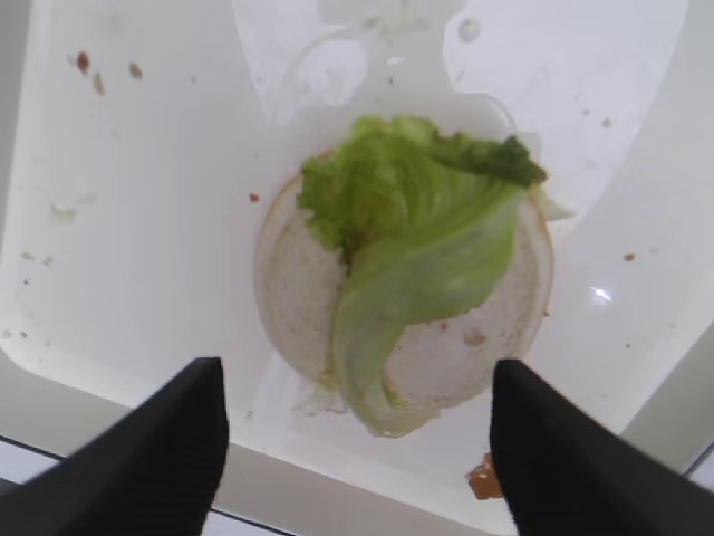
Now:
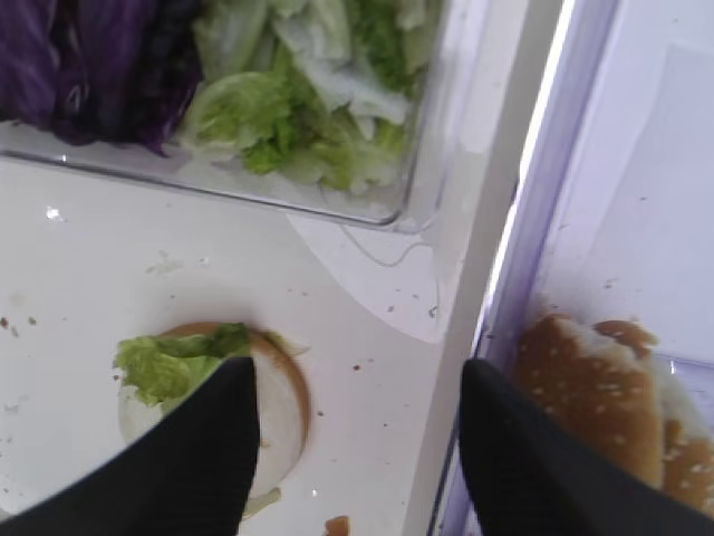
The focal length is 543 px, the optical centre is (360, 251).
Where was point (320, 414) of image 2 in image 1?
[542, 314]
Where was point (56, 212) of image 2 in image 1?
out of view
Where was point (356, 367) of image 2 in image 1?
[629, 257]
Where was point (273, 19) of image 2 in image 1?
out of view
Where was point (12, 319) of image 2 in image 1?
[97, 62]
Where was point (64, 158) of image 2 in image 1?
out of view
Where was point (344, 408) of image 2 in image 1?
[580, 311]
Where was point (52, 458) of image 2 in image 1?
[110, 301]
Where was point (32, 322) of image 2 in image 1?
[135, 71]
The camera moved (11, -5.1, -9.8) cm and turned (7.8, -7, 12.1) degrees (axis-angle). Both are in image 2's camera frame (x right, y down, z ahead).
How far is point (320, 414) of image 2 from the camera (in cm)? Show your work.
Match in image 1: (542, 314)
Lens distortion: small
Corrected for the turn = (542, 314) rotated by (-7.8, 7, -12.1) degrees = (642, 345)
Shift in x = 642 − 320 = 322 px
Pixels from centre = 642 − 360 = 282 px
Depth = (focal length × move right − pixels from centre × move ahead) ÷ shift = (543 × 11 − 282 × (-9.8)) ÷ 322 = (5973 − (-2763.6)) ÷ 322 = 8736.6 ÷ 322 = 27.1 cm
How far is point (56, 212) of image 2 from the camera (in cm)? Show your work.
Match in image 1: out of view, so can't triangulate
Depth ≈ 25.3 cm
